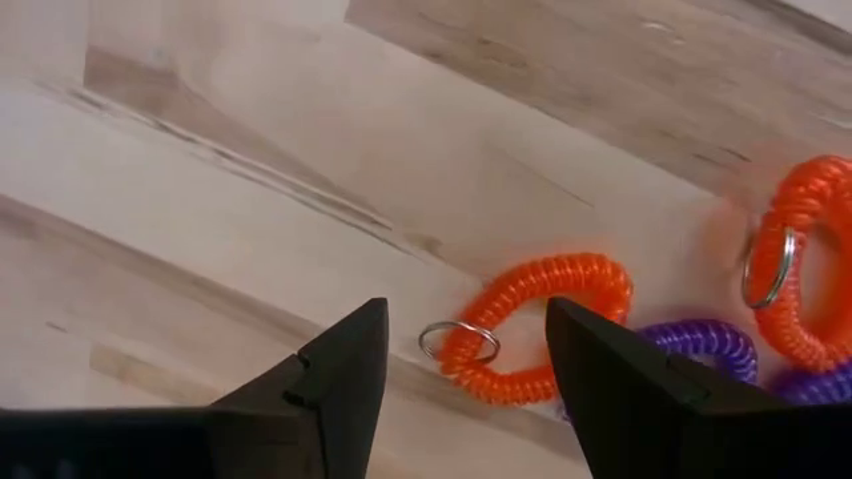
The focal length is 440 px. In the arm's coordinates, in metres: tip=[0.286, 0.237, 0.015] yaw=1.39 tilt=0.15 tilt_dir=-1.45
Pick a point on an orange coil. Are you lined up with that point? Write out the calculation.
Orange coil: pixel (812, 201)
Where the gripper would land: (476, 271)
Gap right in the picture ≈ 0.085 m
Gap up in the picture ≈ 0.027 m
Picture right, in the arm's axes = (cos(yaw), sin(yaw)) = (cos(1.39), sin(1.39)) = (0.180, 0.984)
Picture up, in the arm's axes = (-sin(yaw), cos(yaw)) = (-0.984, 0.180)
Move = gap right × picture right + gap up × picture up = 0.085 × (0.180, 0.984) + 0.027 × (-0.984, 0.180) = (-0.011, 0.089) m
New position = tip + move = (0.286, 0.237) + (-0.011, 0.089) = (0.275, 0.326) m
Length of the move = √((-0.011)² + 0.089²) = 0.090 m
Lined up (within 0.02 m)? 0.090 ≥ 0.02, so no
